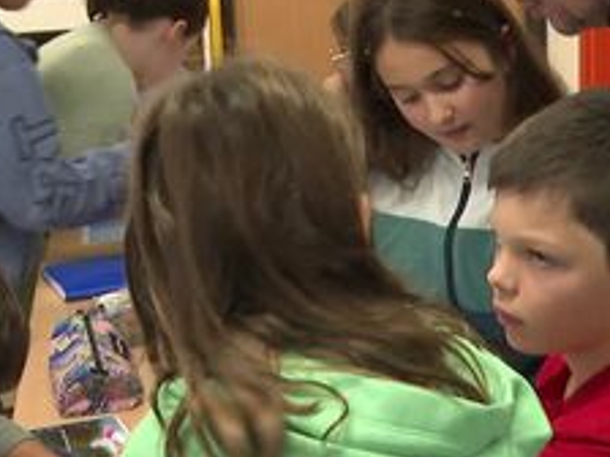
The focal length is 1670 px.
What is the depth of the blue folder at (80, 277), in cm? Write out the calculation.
Opposite edges: (44, 279), (124, 267)
Actual size ≈ 12.9 cm
Size in the image = √((124 − 44)² + (279 − 267)²) = 81 px
Depth = focal length × actual size / size in the image = 1670 × 12.9 / 81 = 266.0 cm
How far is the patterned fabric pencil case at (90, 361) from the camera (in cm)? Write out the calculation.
Opposite edges: (97, 297), (97, 415)
Actual size ≈ 15.0 cm
Size in the image = 415 − 297 = 118 px
Depth = focal length × actual size / size in the image = 1670 × 15.0 / 118 = 212.3 cm
